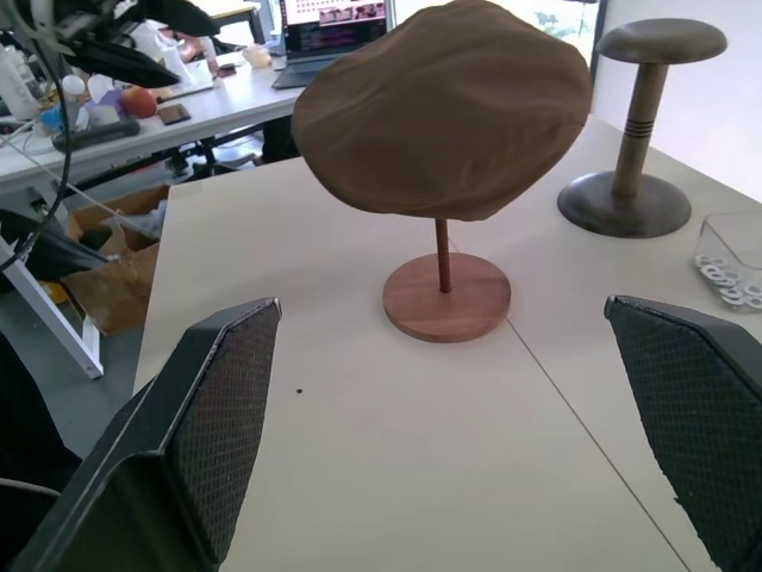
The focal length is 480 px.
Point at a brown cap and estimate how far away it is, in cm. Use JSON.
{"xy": [437, 122], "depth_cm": 35.3}
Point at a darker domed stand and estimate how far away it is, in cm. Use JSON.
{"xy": [628, 203], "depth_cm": 60.0}
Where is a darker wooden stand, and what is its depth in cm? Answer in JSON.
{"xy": [445, 298], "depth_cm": 50.5}
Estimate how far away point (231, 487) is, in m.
0.07
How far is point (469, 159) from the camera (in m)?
0.35
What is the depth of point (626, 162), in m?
0.59
